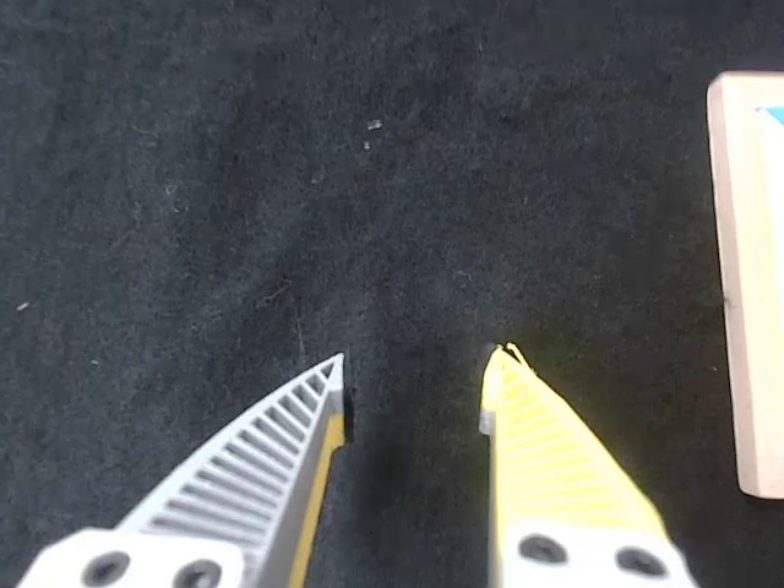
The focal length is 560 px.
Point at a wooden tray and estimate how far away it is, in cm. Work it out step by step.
Location: (738, 319)
Opposite edges: (745, 72), (745, 493)
Span in pixels = 493 − 72 = 421 px
Real span ≈ 12.1 cm
Distance = focal length × real span / span in pixels = 560 × 12.1 / 421 = 16.1 cm
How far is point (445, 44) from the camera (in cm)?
16.5
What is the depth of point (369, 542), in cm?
14.6
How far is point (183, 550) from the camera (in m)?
0.071
